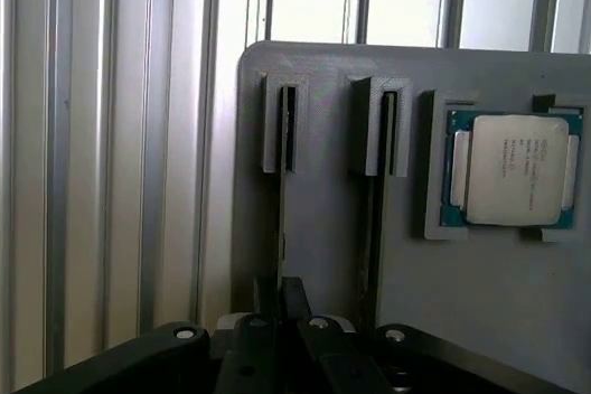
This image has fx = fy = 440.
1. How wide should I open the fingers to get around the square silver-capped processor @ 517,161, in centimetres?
3.8 cm
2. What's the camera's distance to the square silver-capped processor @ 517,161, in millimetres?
166 mm
